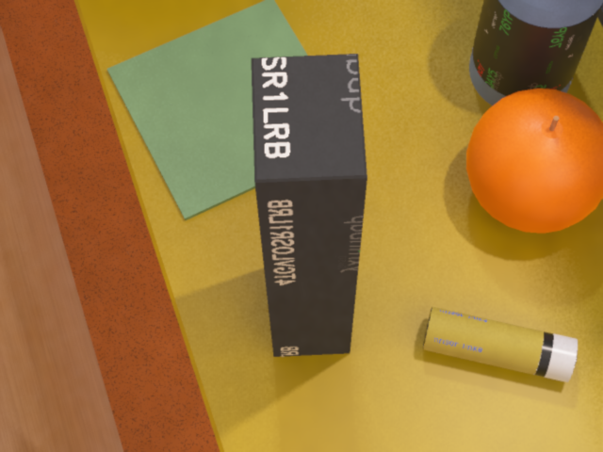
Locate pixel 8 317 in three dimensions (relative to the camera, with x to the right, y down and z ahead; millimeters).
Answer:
(-197, 62, 762)

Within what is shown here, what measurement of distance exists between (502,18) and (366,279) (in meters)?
0.143

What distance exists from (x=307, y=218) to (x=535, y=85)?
0.721 ft

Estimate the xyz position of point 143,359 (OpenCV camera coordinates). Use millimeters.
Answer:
(-187, 158, 1342)

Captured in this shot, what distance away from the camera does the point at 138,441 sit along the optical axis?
1.302 metres

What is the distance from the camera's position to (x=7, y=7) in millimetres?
1545

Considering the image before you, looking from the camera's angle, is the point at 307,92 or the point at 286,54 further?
the point at 286,54

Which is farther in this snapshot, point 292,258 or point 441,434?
point 441,434

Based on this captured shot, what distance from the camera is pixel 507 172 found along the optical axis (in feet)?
1.725

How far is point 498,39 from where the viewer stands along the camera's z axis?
552 millimetres

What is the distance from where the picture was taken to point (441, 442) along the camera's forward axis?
53.0cm

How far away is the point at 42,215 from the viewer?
4.100 feet

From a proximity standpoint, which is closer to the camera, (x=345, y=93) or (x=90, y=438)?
(x=345, y=93)

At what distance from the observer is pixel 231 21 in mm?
623

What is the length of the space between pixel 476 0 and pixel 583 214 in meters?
0.156

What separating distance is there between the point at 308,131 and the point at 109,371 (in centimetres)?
100.6

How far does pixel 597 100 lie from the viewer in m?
0.604
